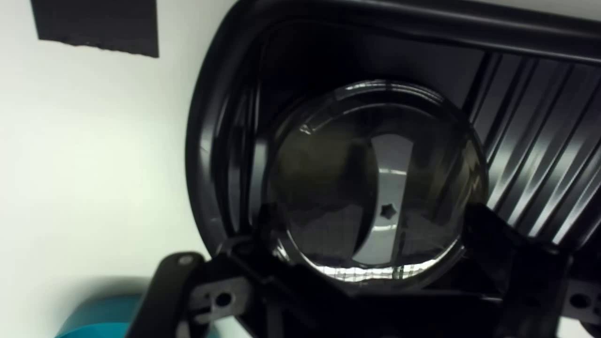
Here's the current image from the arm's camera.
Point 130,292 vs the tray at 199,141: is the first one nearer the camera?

no

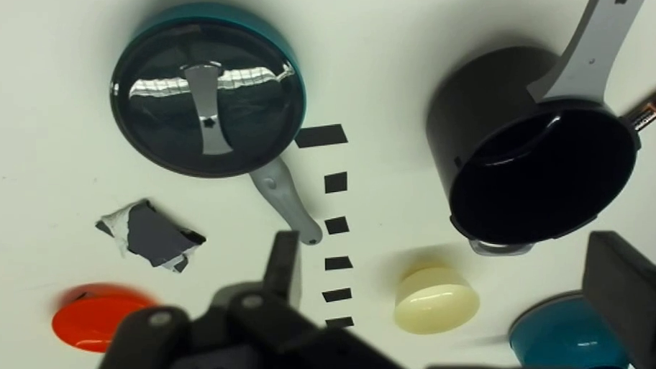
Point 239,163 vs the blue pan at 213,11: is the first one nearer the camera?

no

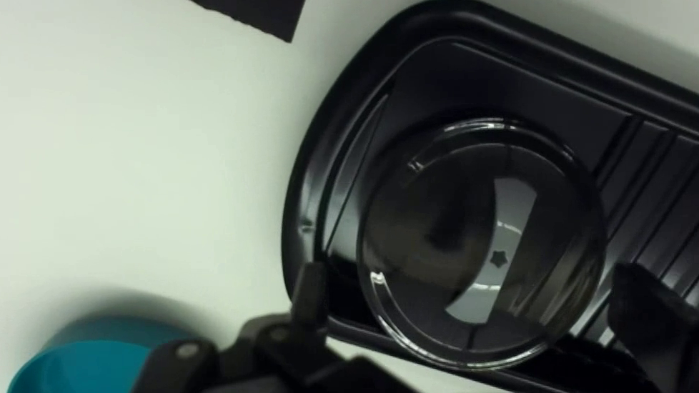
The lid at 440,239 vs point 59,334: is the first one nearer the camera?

yes

